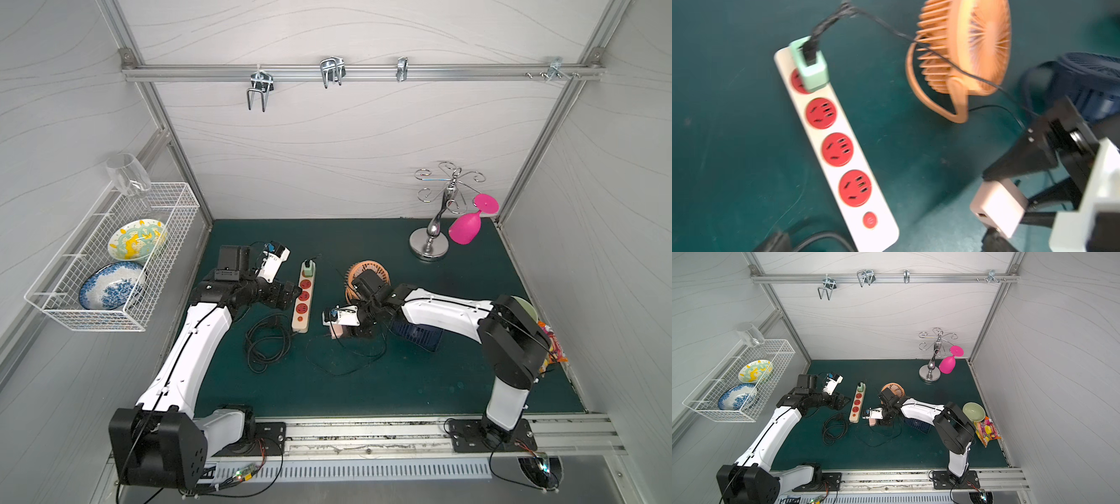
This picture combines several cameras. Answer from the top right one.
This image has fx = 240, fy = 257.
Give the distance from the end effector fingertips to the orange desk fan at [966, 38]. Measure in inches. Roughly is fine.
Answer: approx 8in
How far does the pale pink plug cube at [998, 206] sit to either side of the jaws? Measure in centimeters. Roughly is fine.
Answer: From here, 10cm to the right.
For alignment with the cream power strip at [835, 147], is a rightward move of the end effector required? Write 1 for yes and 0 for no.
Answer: 0
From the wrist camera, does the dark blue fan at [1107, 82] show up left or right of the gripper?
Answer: Looks like right.
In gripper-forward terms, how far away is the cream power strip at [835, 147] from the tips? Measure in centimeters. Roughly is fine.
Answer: 16cm along the approach axis.
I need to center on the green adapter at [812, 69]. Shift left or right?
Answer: Hmm, left.
